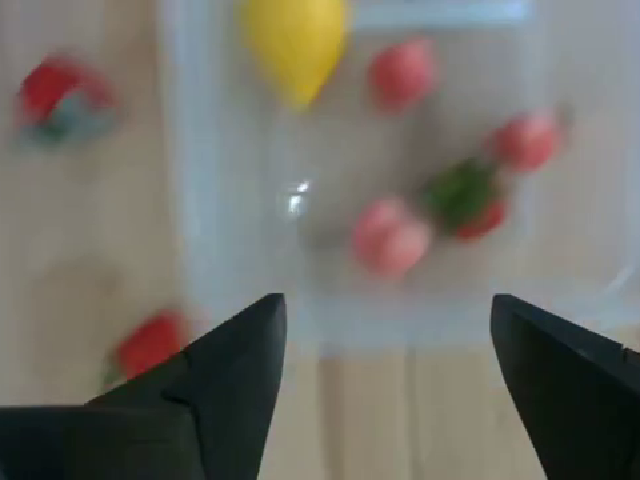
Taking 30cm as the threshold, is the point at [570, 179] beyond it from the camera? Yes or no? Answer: No.
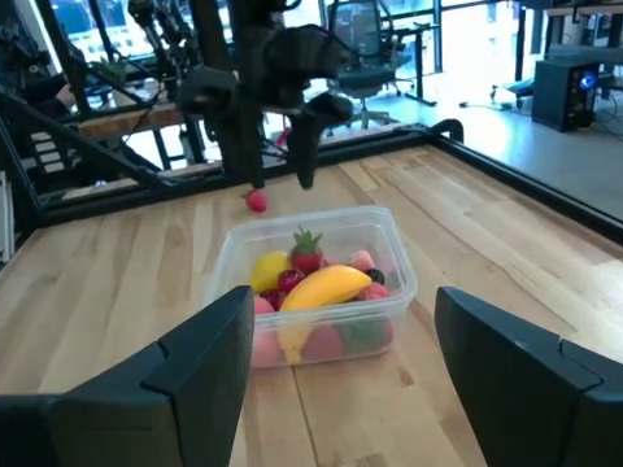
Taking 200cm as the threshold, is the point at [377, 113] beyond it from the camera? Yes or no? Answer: Yes.
